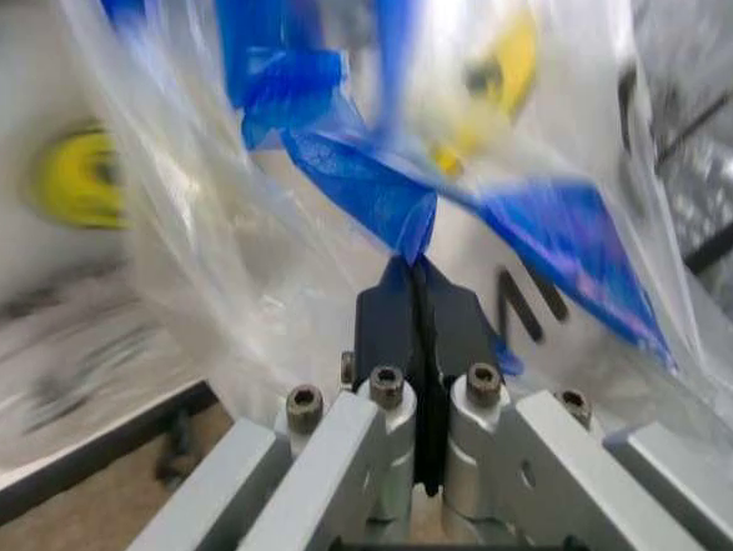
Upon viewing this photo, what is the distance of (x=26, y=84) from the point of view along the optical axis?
7.02 inches

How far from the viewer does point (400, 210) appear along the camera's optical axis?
13.8 cm

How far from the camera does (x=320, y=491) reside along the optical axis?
0.064 m

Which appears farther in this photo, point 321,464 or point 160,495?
point 160,495

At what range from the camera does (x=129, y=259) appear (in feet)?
0.845

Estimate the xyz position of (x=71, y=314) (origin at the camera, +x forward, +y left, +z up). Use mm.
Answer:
(259, 187, -18)

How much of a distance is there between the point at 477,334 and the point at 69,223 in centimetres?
23.0

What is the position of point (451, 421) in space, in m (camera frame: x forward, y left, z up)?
(0.089, -0.019, -0.024)

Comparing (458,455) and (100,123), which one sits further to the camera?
(100,123)

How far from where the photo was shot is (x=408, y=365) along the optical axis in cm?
9.5

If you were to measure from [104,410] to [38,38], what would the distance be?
8.29 inches

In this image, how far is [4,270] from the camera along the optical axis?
0.220 metres

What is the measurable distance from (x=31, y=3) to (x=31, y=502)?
456 millimetres

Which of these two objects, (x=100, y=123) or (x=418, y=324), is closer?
(x=418, y=324)

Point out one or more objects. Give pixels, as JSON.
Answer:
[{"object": "bunched blue handle", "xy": [351, 176]}]

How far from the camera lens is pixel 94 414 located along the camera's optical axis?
30.1 cm

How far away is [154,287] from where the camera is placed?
0.920 feet

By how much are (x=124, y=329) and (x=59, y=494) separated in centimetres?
29.8
